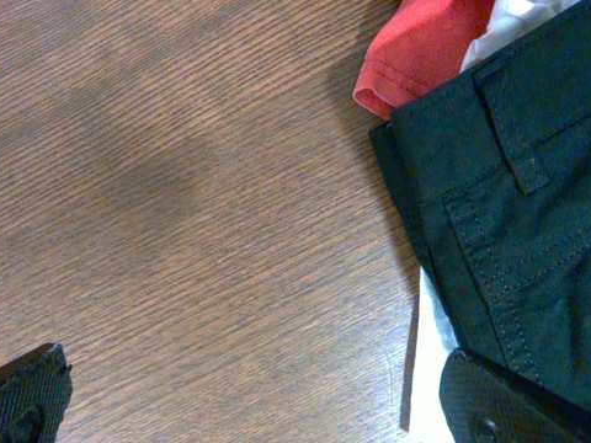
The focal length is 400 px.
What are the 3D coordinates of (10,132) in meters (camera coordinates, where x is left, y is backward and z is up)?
(0.137, -0.178, 0.043)

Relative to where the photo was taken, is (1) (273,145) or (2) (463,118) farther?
(1) (273,145)

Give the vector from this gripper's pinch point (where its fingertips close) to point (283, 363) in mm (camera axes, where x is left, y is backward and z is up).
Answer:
(-4, -98, -34)

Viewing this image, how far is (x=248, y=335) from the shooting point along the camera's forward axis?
0.190 meters

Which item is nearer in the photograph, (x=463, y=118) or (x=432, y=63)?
(x=463, y=118)

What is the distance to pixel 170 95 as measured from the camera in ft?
0.613

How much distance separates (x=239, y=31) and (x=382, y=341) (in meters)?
0.165

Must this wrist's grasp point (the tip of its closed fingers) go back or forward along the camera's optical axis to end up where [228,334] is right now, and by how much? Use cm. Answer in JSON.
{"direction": "forward", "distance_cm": 9.5}

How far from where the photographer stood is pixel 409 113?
0.166m

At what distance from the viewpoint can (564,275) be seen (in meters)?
0.175

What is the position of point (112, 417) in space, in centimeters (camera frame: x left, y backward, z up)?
(8.8, -18.3, -9.4)

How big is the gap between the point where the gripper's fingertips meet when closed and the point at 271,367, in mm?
103

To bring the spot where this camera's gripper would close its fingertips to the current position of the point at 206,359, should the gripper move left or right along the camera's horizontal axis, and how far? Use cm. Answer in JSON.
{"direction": "left", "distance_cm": 3.3}

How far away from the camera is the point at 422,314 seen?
0.198 meters

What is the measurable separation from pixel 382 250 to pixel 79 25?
18.3 cm

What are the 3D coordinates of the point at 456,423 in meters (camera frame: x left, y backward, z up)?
(-0.036, -0.093, -0.046)

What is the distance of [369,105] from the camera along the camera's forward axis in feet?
0.629

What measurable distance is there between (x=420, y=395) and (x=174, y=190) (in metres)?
0.154

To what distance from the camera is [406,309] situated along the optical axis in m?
0.199

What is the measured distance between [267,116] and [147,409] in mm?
152

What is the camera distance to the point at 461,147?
168mm

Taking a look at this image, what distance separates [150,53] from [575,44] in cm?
17.9

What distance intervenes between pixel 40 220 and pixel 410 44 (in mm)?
191

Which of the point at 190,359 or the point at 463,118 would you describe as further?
the point at 190,359

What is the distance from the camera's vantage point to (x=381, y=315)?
0.648ft
